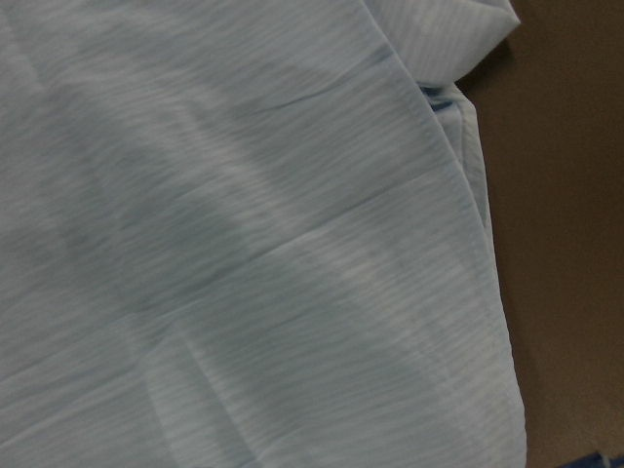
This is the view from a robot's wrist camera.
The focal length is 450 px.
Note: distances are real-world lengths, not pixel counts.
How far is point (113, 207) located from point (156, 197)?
2.2 centimetres
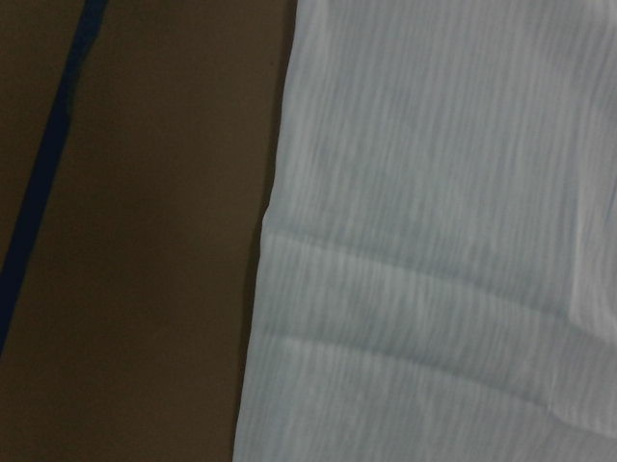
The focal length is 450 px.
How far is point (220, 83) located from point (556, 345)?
19.6 centimetres
